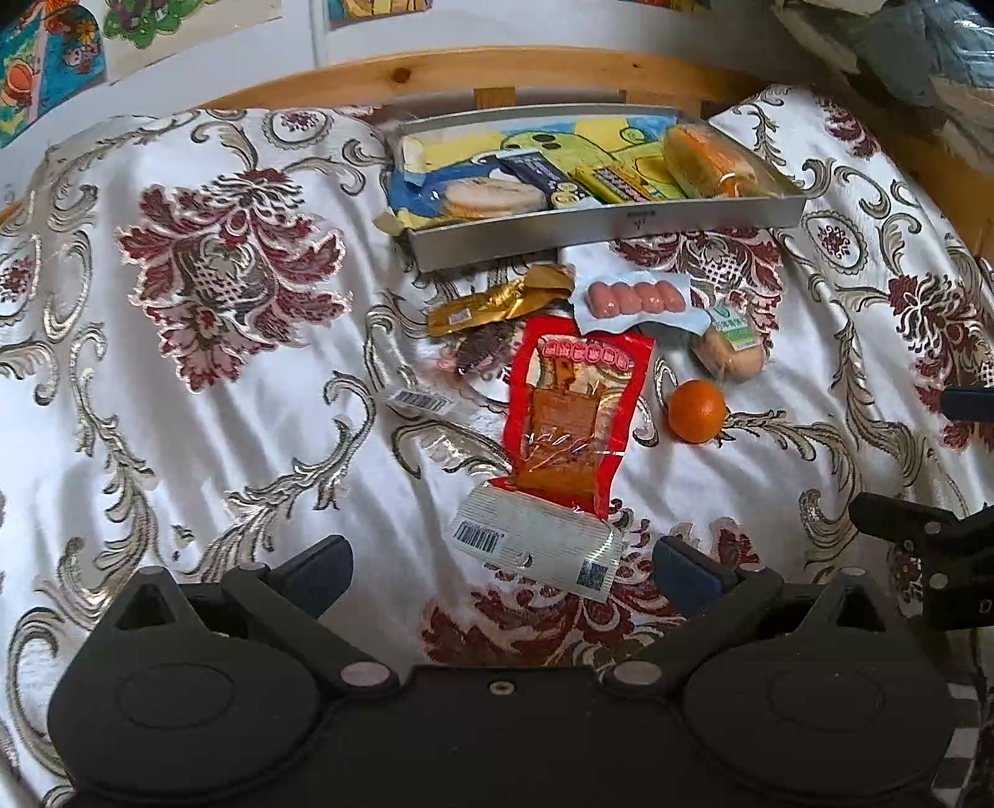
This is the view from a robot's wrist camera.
**Question:** For my lab report, what is the width of the red snack packet @ x=574, y=388?
a) 13.5 centimeters b) 6.7 centimeters
**Answer:** b) 6.7 centimeters

**Question:** If I'm looking through this camera, how far away is the metal tray @ x=467, y=242?
a) 30.8 centimeters b) 15.3 centimeters c) 7.6 centimeters
**Answer:** a) 30.8 centimeters

**Question:** Which is more close to camera, the bedspread @ x=212, y=318 or the gold wrapper @ x=543, y=284?
a) the gold wrapper b) the bedspread
**Answer:** b) the bedspread

